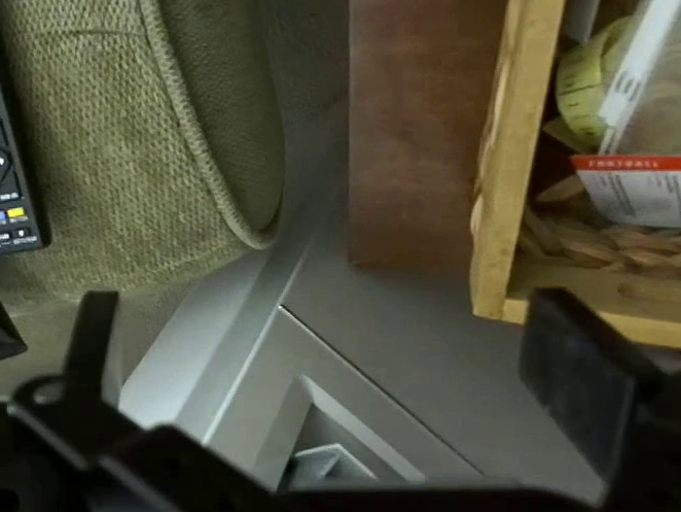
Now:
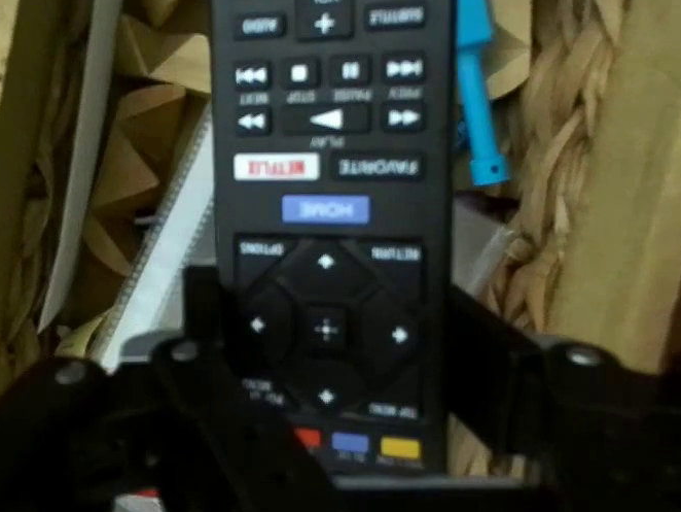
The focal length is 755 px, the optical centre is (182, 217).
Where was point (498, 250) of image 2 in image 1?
out of view
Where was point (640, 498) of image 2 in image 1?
on the gripper
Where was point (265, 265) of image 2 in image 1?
out of view
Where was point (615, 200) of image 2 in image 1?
out of view
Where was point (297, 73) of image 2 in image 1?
out of view
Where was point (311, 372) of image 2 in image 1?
out of view
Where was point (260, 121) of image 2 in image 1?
out of view
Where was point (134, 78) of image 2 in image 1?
out of view
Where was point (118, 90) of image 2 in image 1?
out of view
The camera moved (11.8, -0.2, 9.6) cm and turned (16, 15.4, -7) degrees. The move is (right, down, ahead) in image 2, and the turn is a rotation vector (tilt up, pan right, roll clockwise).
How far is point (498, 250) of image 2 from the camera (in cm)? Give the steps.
Same point in image 1: out of view, so can't triangulate
Depth by eye ≈ 26.0 cm
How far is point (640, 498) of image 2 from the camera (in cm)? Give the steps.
Same point in image 1: it moves with the camera, so can't triangulate
Depth by eye ≈ 8.4 cm
